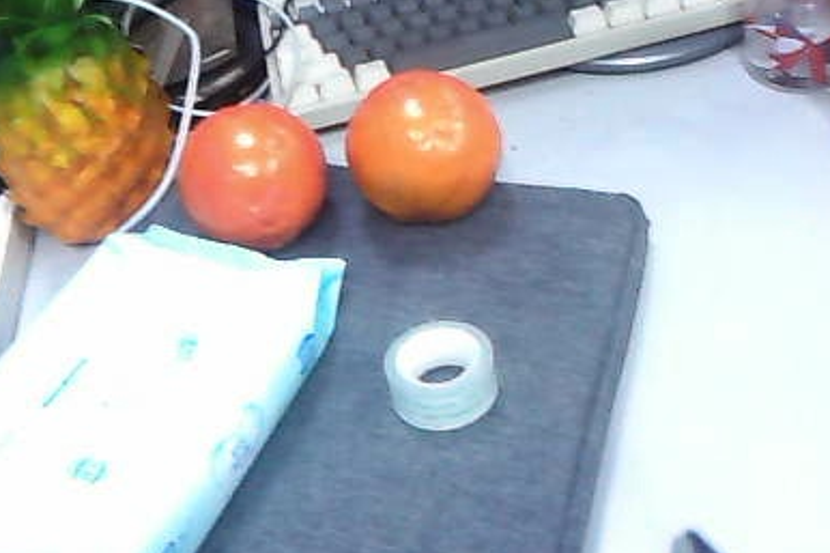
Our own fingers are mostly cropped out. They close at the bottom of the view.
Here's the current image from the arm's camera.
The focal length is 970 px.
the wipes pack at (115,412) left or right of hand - left
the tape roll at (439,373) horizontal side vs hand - right
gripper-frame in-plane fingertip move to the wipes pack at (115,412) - left: 10.1 centimeters, down: 19.7 centimeters
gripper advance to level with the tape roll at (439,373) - 25.6 centimeters
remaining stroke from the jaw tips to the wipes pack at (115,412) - 22.3 centimeters
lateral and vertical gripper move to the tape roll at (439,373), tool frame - right: 2.9 centimeters, down: 20.6 centimeters
